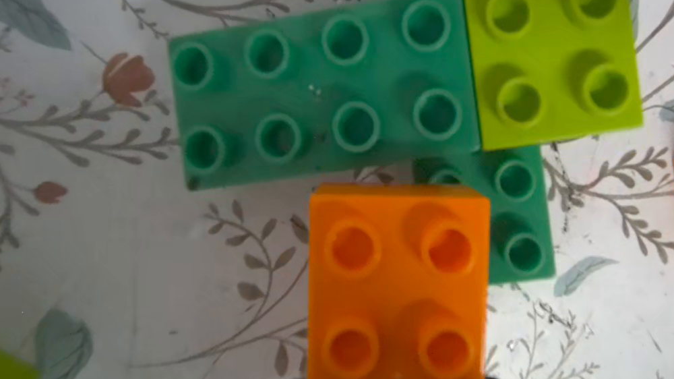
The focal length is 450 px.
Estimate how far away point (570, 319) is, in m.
0.14
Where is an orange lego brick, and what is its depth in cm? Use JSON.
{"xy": [397, 241], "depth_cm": 7.3}
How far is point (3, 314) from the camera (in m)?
0.10
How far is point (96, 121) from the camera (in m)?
0.11
